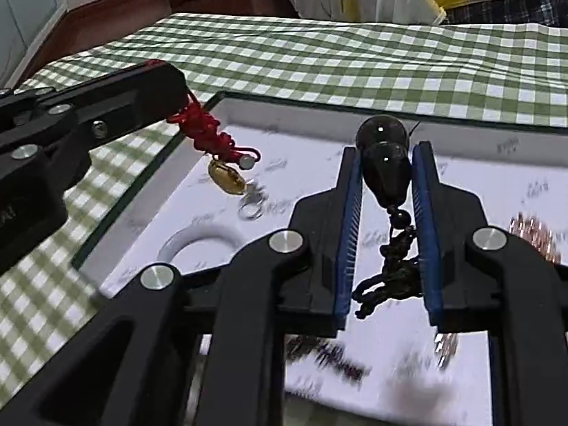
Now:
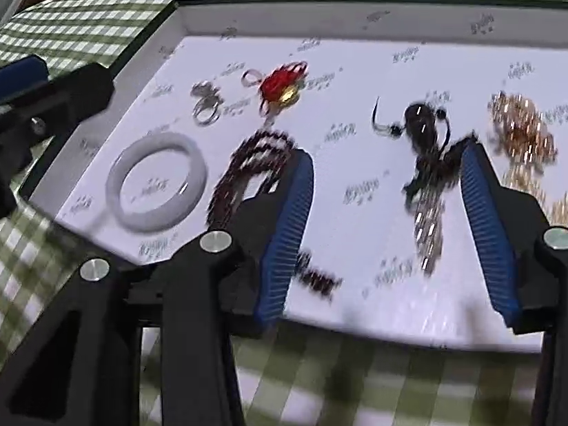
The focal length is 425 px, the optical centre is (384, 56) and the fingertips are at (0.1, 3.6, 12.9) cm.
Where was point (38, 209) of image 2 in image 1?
[83, 276]
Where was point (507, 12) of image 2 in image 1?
[531, 136]
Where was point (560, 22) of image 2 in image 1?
out of view
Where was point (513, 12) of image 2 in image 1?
[536, 136]
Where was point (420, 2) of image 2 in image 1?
[451, 123]
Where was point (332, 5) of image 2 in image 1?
[370, 117]
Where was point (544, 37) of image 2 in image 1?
[563, 158]
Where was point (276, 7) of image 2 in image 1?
[316, 113]
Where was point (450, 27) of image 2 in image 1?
[478, 146]
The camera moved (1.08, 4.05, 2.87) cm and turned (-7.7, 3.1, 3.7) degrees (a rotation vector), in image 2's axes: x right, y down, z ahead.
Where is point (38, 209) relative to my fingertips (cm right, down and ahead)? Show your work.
Match in image 1: (83, 276)
Lens distortion: too large to triangulate
Depth ~ 17.1 cm
Right of the camera ~ -20.0 cm
Down from the camera ~ 8.8 cm
From the fingertips = (right, down, depth) - fingertips = (-20.0, 8.8, 17.1) - (0.1, 3.6, 12.9) = (-20.1, 5.2, 4.2) cm
Would the fingertips close on that exact spot? no
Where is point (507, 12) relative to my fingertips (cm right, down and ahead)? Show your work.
Match in image 1: (531, 136)
Lens distortion: too large to triangulate
Depth ~ 26.8 cm
Right of the camera ~ 8.0 cm
Down from the camera ~ -2.9 cm
From the fingertips = (right, down, depth) - fingertips = (8.0, -2.9, 26.8) - (0.1, 3.6, 12.9) = (7.9, -6.5, 13.9) cm
Would the fingertips close on that exact spot? no
